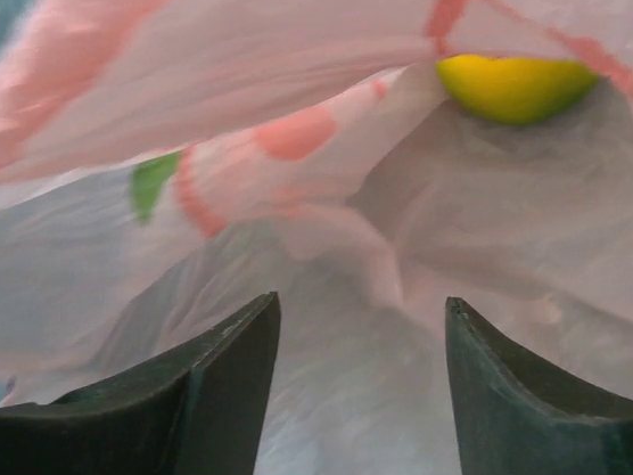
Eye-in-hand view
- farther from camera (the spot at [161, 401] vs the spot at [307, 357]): spot at [307, 357]
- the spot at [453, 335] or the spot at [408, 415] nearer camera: spot at [453, 335]
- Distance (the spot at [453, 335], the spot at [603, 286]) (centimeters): 11.0
